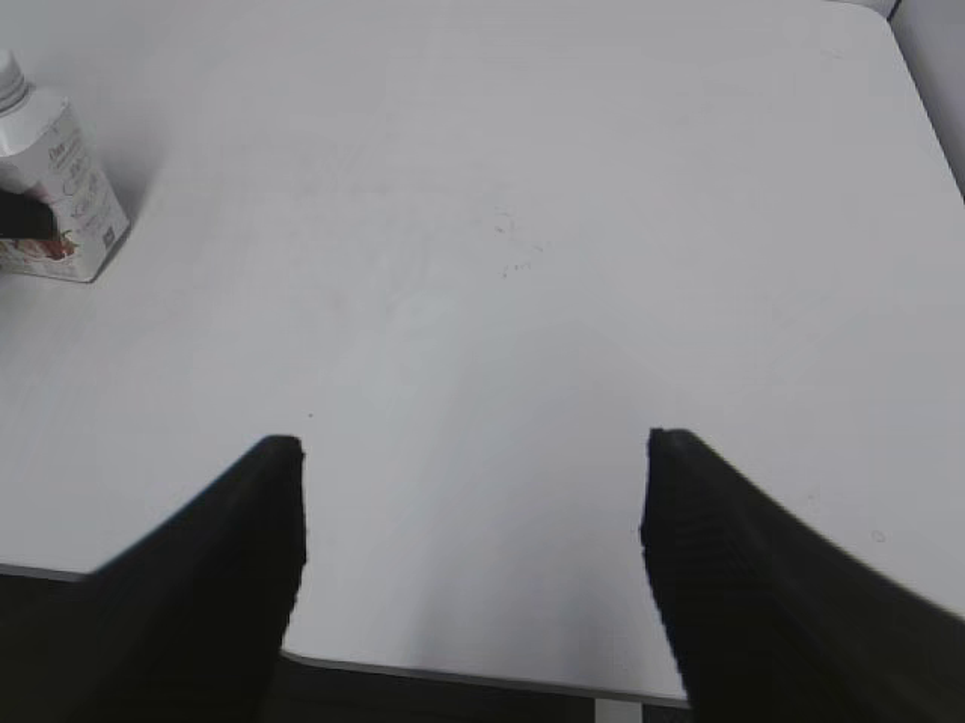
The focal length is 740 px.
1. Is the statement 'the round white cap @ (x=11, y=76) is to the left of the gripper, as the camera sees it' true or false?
true
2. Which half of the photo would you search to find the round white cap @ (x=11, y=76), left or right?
left
